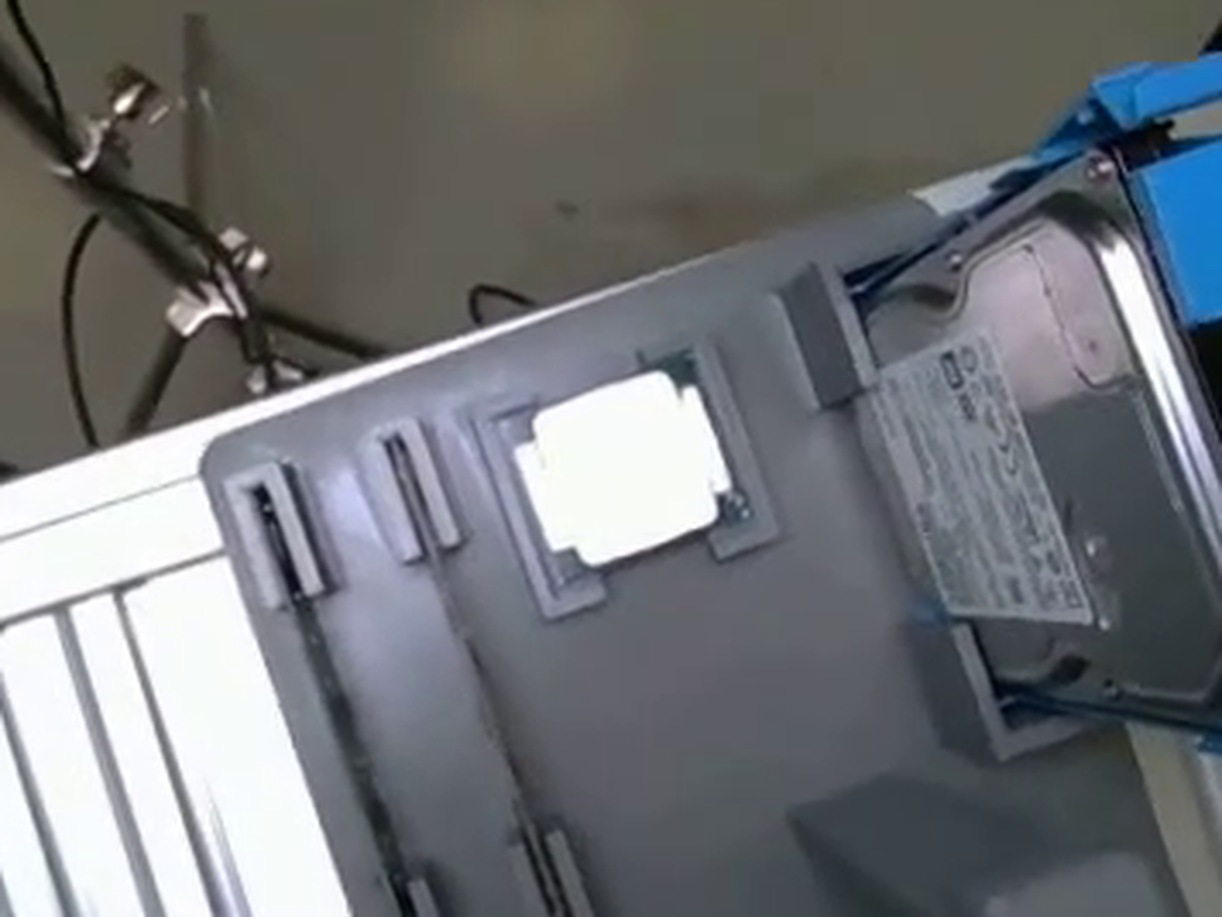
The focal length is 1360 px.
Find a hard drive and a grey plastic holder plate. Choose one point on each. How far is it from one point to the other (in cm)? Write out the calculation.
Hard drive: at (1041, 427), depth ~ 25.2 cm
Grey plastic holder plate: at (729, 685), depth ~ 35.5 cm
Difference in the image plane ~ 6.9 cm
Depth difference = 35.5 - 25.2 = 10.3 cm
Straight-line distance = sqrt(difference in the image plane**2 + depth difference**2) = sqrt(6.9**2 + 10.3**2) = 12.4 cm
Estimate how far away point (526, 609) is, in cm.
35.6
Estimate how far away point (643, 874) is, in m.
0.353
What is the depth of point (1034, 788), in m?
0.353
